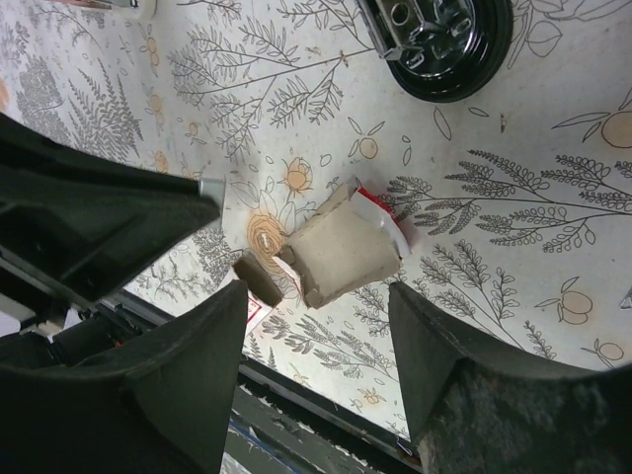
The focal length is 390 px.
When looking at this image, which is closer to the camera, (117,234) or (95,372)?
(95,372)

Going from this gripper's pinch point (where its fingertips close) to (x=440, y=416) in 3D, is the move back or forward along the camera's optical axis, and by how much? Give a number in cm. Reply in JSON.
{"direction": "back", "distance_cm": 6.4}

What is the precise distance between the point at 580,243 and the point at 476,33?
0.076 metres

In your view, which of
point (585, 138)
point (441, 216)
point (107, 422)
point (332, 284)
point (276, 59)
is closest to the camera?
point (107, 422)

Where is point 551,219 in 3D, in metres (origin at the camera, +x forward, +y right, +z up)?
(0.132, 0.080, 0.007)

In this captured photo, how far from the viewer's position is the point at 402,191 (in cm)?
16.5

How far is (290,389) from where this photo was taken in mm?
295

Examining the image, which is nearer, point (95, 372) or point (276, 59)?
point (95, 372)

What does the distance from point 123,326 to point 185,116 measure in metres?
0.335

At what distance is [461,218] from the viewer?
0.501 ft

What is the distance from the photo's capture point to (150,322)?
1.462ft

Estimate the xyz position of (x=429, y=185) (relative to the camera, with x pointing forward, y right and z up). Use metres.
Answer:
(0.156, 0.044, 0.023)

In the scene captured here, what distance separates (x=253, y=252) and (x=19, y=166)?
0.130 m

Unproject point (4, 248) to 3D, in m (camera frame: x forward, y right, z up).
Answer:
(0.161, -0.133, -0.003)

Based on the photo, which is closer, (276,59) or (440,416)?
(440,416)

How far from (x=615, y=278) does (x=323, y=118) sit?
129 mm

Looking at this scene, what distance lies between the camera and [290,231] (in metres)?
0.222

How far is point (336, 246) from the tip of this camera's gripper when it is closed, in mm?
55

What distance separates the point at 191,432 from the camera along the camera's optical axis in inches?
3.37

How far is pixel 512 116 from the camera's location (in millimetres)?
128

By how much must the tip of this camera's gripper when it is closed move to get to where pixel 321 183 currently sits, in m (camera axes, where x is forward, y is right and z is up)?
(0.044, 0.002, 0.048)

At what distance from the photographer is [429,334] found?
93 mm

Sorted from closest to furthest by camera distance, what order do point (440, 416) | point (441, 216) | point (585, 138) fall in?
point (440, 416) < point (585, 138) < point (441, 216)

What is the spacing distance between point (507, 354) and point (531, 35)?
98 millimetres

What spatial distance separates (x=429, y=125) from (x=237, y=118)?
114 mm

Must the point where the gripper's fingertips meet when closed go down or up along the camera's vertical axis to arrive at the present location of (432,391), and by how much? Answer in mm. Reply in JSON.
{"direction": "down", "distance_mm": 17}

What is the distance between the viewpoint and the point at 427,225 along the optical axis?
0.164 metres
